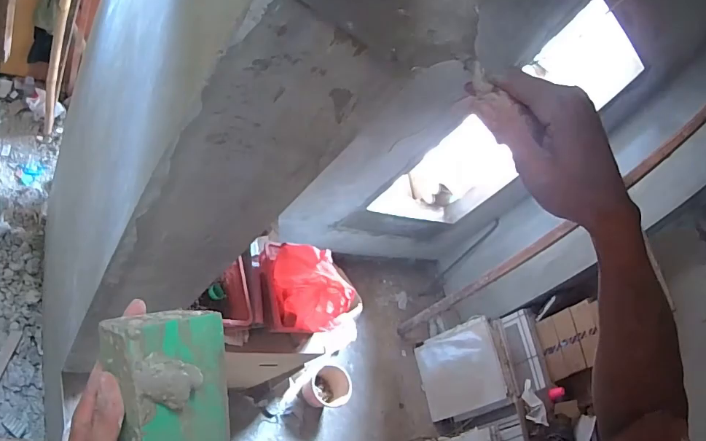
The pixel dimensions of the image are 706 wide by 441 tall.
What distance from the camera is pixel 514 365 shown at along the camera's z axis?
2.756 m

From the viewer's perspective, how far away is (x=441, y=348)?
12.714ft

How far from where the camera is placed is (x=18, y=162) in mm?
2215

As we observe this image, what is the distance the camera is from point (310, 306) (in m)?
1.619

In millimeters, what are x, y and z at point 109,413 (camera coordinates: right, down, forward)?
(-138, 117, 220)

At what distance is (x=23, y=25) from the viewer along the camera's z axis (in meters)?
2.004

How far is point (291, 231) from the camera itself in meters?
2.350

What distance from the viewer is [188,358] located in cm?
25.4

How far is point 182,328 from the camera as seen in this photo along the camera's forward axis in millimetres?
256

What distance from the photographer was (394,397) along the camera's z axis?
9.082ft
